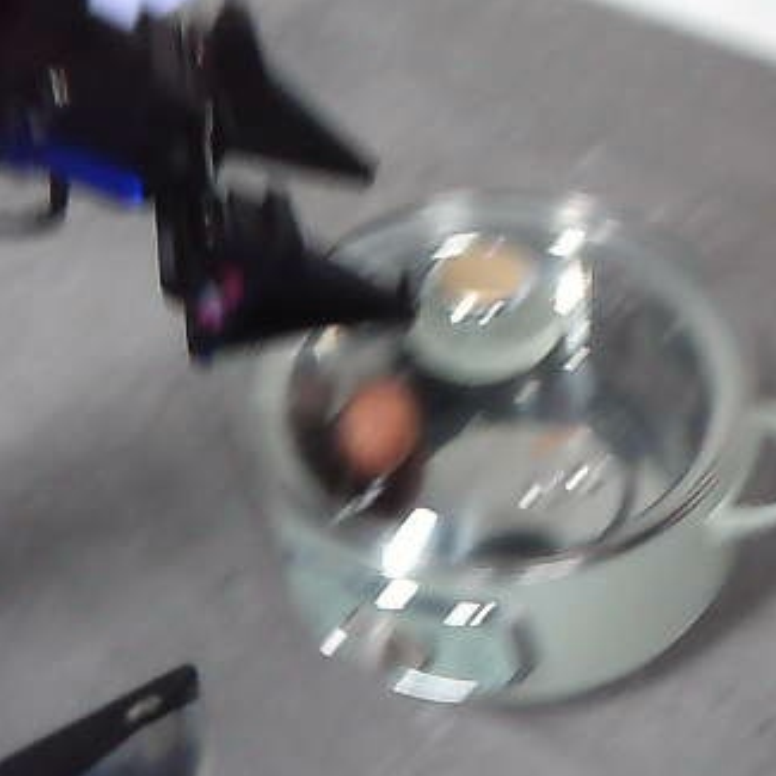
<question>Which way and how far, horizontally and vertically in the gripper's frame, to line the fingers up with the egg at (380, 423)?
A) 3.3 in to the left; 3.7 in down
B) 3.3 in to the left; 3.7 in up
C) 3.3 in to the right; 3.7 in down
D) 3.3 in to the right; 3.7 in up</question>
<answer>A</answer>
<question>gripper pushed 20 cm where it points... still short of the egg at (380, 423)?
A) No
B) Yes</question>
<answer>B</answer>
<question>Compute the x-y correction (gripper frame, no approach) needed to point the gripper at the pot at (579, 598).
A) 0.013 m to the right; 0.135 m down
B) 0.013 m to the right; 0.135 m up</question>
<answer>A</answer>
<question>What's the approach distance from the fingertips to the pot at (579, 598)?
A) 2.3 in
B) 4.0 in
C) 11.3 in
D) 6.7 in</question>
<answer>C</answer>
